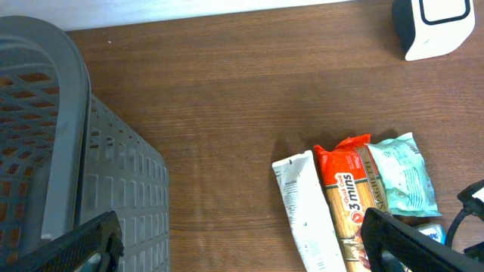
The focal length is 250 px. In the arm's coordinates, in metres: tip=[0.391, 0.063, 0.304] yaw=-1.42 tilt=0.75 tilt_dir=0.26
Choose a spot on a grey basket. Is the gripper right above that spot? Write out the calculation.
Grey basket: pixel (49, 125)
Spot straight below the gripper: (262, 212)
Gap right in the image ~ -0.286 m
Gap up in the image ~ 0.112 m
Image right, in the arm's axes = (cos(yaw), sin(yaw)) = (cos(-1.42), sin(-1.42)) = (0.150, -0.989)
Image up, in the arm's axes = (-sin(yaw), cos(yaw)) = (0.989, 0.150)
Move = gap right * image right + gap up * image up = -0.286 * (0.150, -0.989) + 0.112 * (0.989, 0.150) = (0.068, 0.300) m
Target = tip + move = (0.391, 0.063) + (0.068, 0.300) = (0.459, 0.363) m
Distance to move = sqrt(0.068**2 + 0.300**2) = 0.308 m
Lined up (within 0.02 m)? 0.308 >= 0.02, so no
